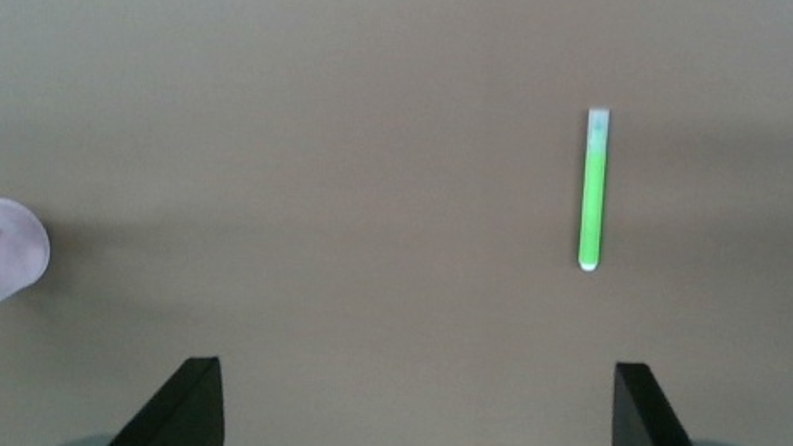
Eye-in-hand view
The side offset from the fingertips to the green pen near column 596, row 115 works out to 4.5 inches right.
The range from the camera to the green pen is 20.7 inches.
Aligning the fingers with the green pen, as seen in the wrist camera, takes a vertical move of 1.3 inches up.
